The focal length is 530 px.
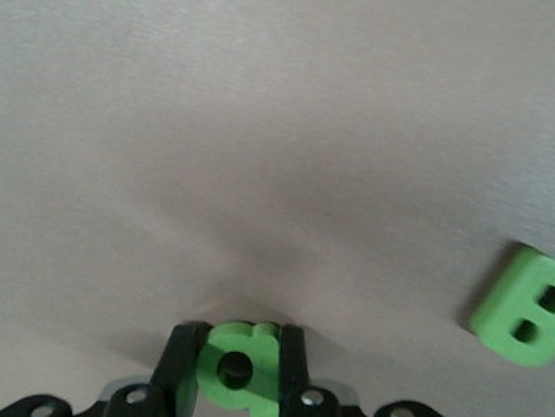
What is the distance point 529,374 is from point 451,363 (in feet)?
0.080

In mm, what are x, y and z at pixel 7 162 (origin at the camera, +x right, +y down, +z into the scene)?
(-79, -14, 151)

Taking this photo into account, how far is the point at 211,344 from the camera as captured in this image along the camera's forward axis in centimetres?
15.4

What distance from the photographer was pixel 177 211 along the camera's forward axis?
0.154 m

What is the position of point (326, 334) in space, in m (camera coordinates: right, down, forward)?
(0.015, 0.038, 0.162)

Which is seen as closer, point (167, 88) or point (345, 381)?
point (167, 88)

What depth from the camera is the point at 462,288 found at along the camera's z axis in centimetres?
15.8

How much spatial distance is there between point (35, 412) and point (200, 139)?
7.8 centimetres

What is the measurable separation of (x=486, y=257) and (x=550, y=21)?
2.67 inches

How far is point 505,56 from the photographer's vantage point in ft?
0.463

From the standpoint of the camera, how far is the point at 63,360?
166 millimetres

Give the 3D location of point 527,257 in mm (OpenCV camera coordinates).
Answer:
(71, 14, 151)

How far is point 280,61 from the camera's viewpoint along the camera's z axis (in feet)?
0.468

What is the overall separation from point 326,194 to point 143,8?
0.238 feet

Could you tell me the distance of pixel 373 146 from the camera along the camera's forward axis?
0.485 ft

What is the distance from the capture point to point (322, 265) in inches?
6.17

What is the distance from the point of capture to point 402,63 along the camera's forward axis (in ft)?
0.466

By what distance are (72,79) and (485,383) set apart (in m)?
0.152

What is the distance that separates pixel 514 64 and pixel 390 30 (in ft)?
0.117

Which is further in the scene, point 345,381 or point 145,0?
point 345,381
